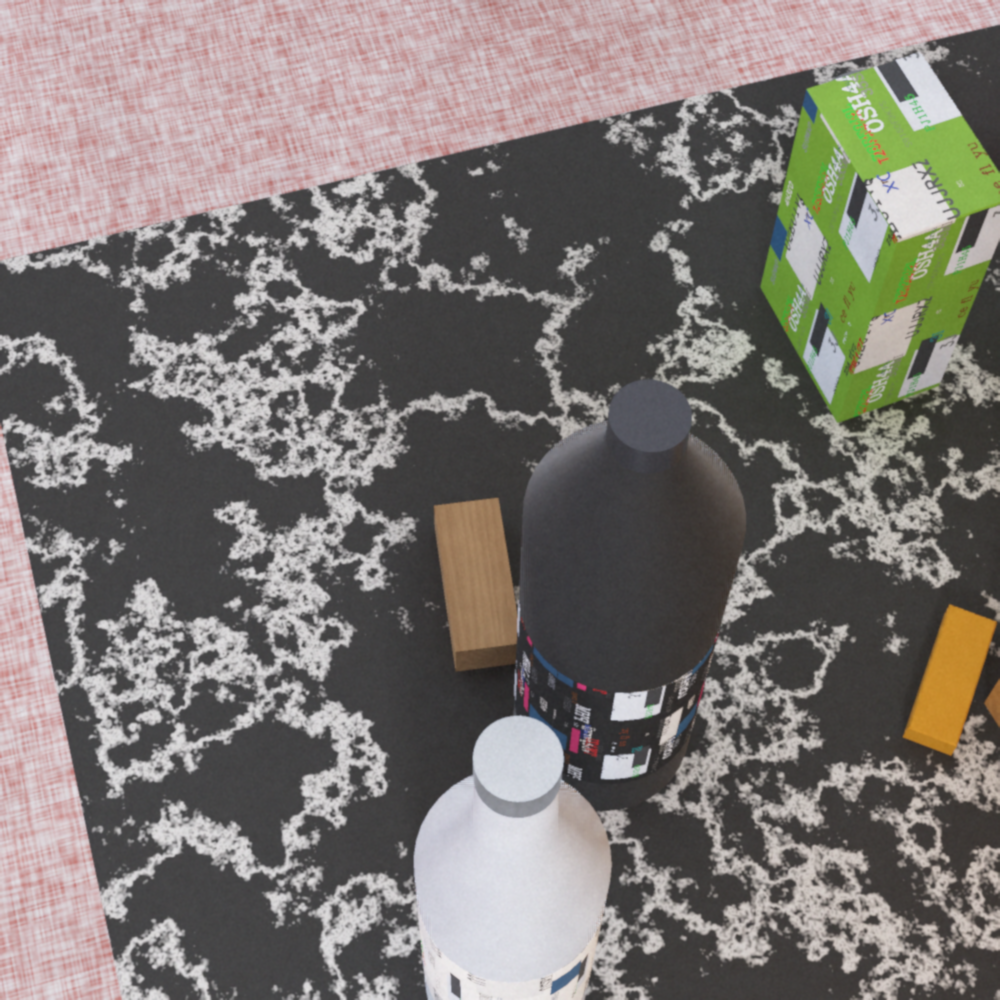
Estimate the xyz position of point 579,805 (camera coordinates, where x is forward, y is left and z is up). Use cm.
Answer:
(73.1, -3.0, -11.6)

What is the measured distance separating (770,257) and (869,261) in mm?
128

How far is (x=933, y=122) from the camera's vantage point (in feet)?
3.030

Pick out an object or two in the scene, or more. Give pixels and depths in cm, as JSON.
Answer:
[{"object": "bottle", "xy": [625, 592], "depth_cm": 73.0}]

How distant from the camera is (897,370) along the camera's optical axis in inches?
40.05

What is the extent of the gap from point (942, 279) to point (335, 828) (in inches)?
15.79

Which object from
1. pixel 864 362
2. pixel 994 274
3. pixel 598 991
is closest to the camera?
pixel 598 991

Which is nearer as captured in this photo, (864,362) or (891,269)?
(891,269)

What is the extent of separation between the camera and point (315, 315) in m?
1.074

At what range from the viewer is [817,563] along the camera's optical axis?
3.302 feet

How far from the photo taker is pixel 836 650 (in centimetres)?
98.4

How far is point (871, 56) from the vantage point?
1.164m

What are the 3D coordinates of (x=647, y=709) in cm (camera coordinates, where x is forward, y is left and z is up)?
(82.6, -6.3, -9.0)

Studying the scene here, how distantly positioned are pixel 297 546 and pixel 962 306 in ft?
1.195

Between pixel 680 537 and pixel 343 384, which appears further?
pixel 343 384

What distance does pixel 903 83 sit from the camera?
0.934 metres

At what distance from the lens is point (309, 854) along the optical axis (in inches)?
36.67

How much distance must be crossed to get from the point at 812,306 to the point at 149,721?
1.334ft
